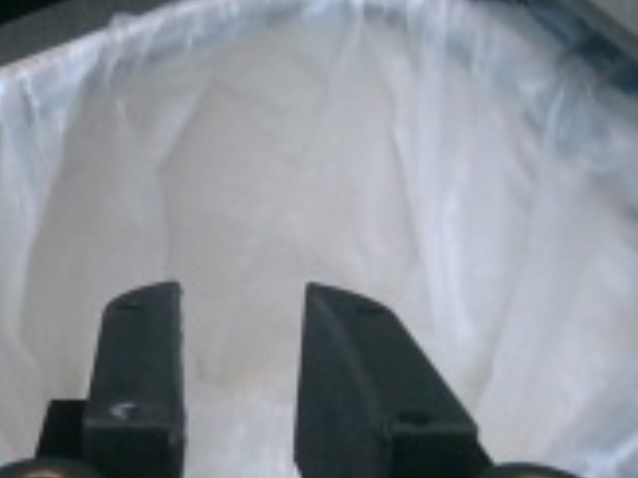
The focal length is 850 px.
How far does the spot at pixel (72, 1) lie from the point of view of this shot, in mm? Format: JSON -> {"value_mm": 1449}
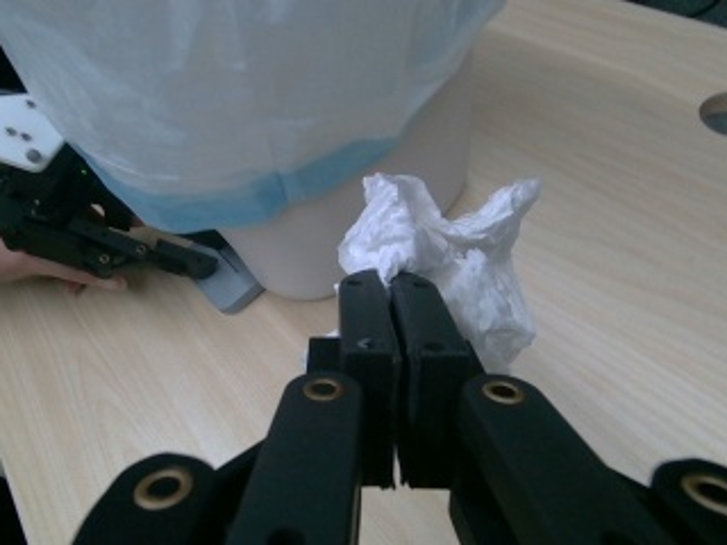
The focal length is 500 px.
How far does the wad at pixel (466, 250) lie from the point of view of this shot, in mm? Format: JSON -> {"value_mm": 141}
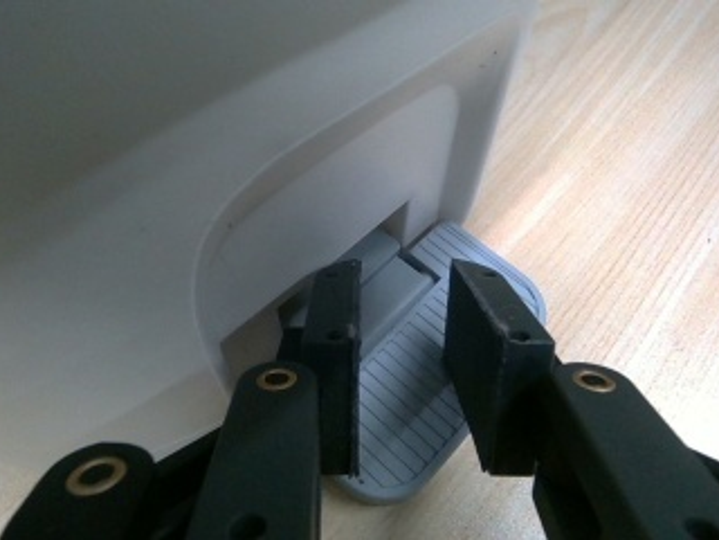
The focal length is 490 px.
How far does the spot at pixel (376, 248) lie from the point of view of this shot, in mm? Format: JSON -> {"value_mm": 107}
